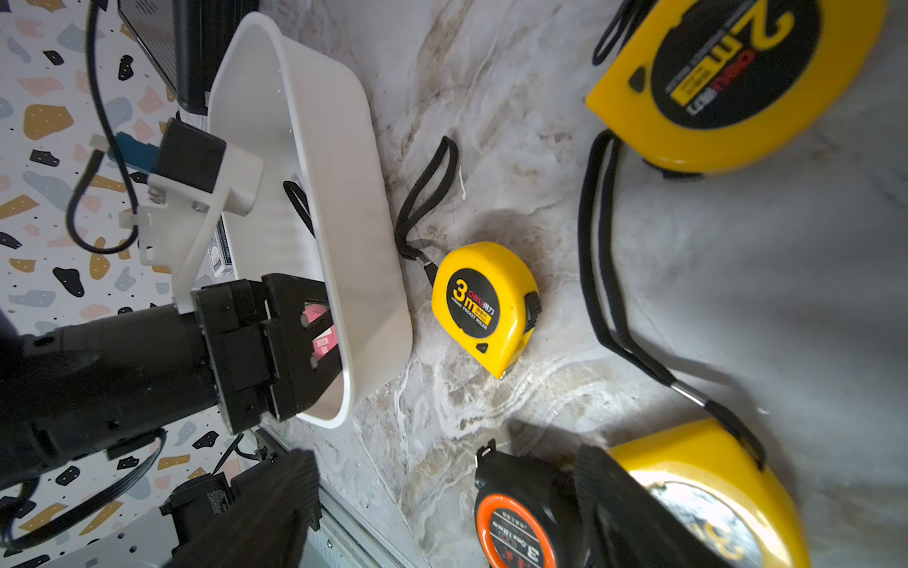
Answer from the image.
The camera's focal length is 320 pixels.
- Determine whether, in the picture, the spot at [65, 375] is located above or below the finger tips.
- above
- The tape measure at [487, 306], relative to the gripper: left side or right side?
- right
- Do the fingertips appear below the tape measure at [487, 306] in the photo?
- yes
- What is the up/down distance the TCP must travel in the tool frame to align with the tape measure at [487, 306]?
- up: 9 mm
